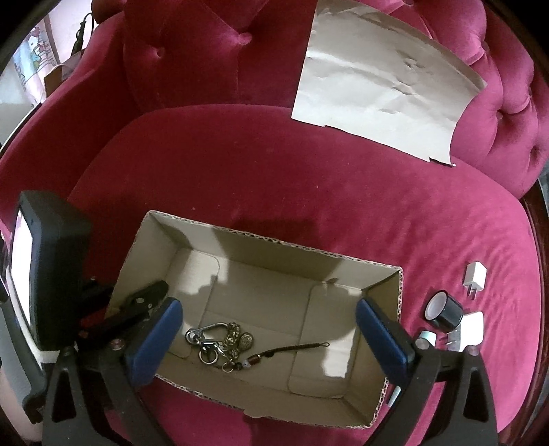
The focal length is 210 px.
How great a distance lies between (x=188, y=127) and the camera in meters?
0.300

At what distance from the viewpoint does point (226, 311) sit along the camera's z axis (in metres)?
0.185

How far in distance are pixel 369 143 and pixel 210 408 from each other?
38.6 centimetres

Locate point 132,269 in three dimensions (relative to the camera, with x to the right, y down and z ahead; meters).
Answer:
(-0.115, 0.026, 0.148)

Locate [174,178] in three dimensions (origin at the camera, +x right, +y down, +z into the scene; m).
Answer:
(-0.128, -0.078, 0.252)

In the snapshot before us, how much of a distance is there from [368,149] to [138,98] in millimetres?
493

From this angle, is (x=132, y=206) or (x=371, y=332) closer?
(x=371, y=332)

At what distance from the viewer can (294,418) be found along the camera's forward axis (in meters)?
0.097

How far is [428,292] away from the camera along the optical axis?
0.184 metres

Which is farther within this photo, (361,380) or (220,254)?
(220,254)

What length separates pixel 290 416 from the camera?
0.099m

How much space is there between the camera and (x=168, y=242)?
193 mm

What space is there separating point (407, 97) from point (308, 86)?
0.169m

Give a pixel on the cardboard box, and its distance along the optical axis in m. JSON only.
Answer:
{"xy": [396, 295], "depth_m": 0.126}

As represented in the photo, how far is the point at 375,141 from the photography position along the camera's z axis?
274 mm

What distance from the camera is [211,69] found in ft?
0.929

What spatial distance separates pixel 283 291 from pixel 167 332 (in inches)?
4.85

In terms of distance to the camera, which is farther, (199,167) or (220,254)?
(199,167)
